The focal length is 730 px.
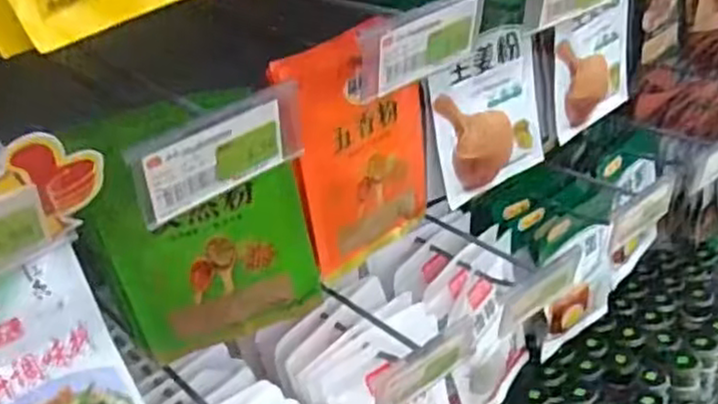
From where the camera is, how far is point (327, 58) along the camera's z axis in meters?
0.483

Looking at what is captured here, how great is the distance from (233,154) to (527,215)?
46.5 centimetres

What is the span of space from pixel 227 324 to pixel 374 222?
0.139 m

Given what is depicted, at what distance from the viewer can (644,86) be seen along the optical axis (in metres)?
0.955

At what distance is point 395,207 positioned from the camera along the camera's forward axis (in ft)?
1.884

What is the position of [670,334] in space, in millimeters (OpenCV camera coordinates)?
(394, 167, 913)

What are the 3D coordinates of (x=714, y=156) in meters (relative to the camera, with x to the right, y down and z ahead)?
(0.360, -0.046, 0.735)

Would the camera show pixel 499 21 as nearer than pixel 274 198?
No

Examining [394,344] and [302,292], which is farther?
[394,344]

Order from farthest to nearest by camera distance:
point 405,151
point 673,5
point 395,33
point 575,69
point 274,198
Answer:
1. point 673,5
2. point 575,69
3. point 405,151
4. point 274,198
5. point 395,33

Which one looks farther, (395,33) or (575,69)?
(575,69)

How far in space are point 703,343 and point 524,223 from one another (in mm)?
313

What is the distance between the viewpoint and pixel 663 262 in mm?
1026

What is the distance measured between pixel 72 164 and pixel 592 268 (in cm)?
61.8

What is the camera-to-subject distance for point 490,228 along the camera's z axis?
739 millimetres

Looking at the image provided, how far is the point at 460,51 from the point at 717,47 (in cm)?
72.3

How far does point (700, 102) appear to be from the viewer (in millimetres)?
910

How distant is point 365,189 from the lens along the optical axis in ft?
1.761

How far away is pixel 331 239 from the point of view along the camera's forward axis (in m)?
0.530

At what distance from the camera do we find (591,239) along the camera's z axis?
2.578ft

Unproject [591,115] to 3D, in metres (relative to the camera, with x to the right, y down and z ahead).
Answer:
(0.231, -0.086, 0.723)

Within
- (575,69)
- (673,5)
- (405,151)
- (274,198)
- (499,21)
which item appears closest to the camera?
(274,198)

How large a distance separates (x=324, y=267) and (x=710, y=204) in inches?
23.14
